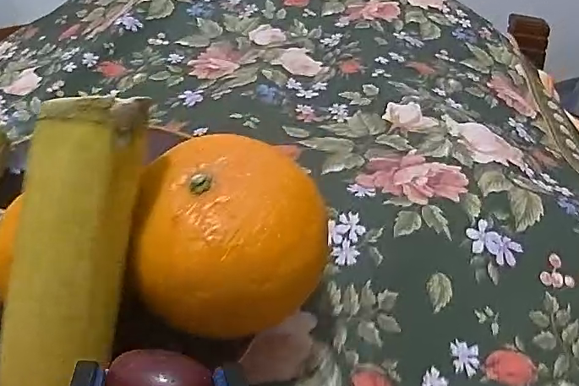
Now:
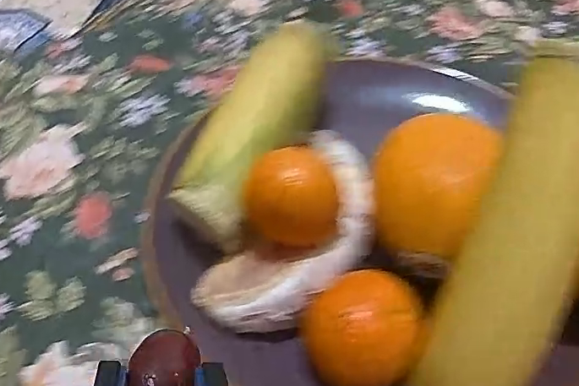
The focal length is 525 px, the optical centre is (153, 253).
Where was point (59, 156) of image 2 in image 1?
out of view
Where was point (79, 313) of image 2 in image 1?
out of view
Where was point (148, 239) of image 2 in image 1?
out of view
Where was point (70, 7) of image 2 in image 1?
out of view
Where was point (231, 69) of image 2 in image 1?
out of view
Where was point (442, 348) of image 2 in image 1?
out of view
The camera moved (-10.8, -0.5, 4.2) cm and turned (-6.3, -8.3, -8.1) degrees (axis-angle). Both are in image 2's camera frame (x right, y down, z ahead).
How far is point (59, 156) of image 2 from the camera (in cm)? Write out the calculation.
Match in image 1: out of view, so can't triangulate
Depth: about 25.2 cm
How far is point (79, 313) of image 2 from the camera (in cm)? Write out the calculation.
Match in image 1: out of view, so can't triangulate
Depth: about 19.4 cm
